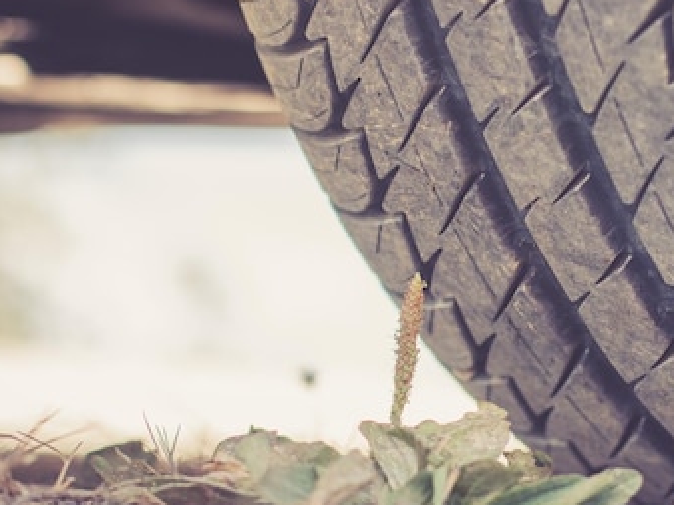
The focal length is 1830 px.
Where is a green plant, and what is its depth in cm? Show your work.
Position in the image: (386, 498)
Edges: (88, 462), (631, 498)
Span in pixels = sqrt((631 - 88)**2 + (498 - 462)**2) = 544 px
Physical span ~ 15.8 cm
Depth = focal length * physical span / span in pixels = 1830 * 15.8 / 544 = 53.2 cm
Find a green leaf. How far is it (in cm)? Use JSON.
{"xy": [561, 498], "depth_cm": 52.8}
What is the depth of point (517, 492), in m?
0.533
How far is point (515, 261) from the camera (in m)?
0.603
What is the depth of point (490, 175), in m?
0.594
